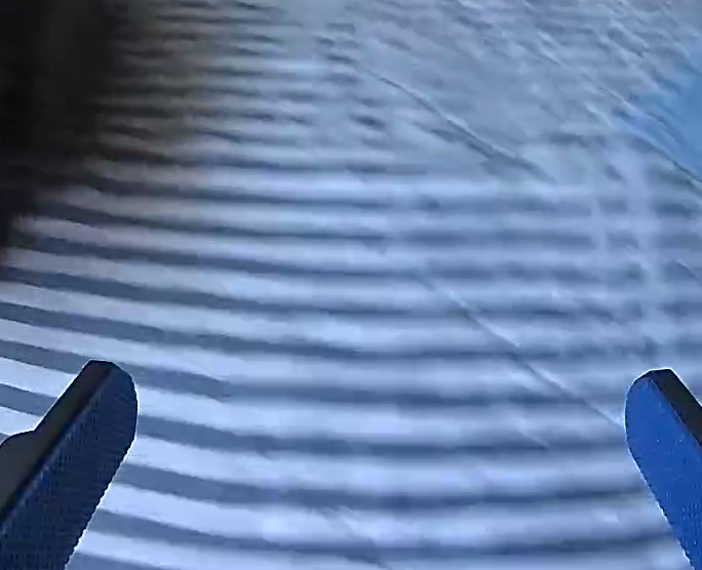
How far from the camera would you say the point at (347,429) is (cm)? No need to be exact. Don't use digits. twenty-six centimetres
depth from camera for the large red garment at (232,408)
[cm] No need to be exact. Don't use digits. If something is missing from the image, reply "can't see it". can't see it
